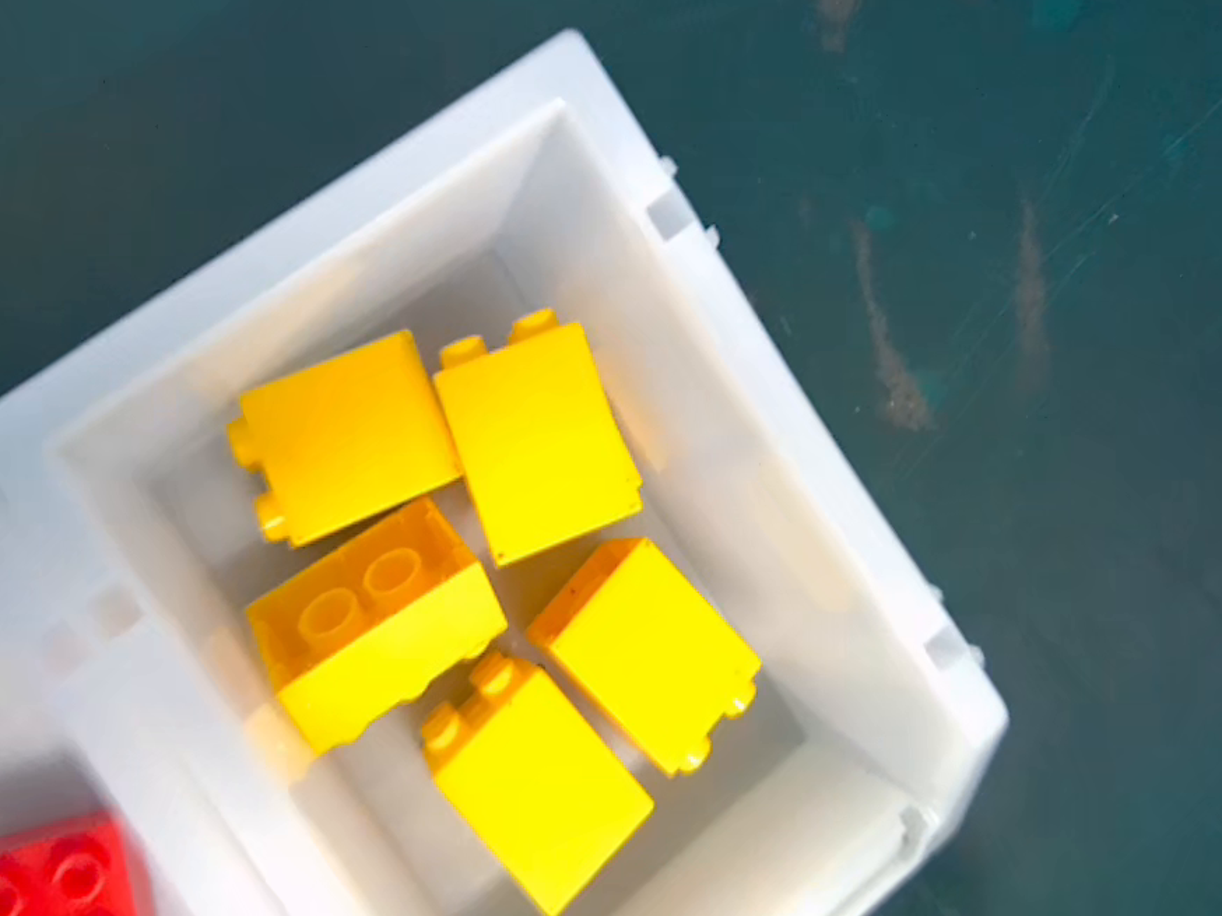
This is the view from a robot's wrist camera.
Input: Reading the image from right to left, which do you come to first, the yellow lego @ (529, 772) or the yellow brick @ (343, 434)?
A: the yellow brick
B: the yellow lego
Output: B
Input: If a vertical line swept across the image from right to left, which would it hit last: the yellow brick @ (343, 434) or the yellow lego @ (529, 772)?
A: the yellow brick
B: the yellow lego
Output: A
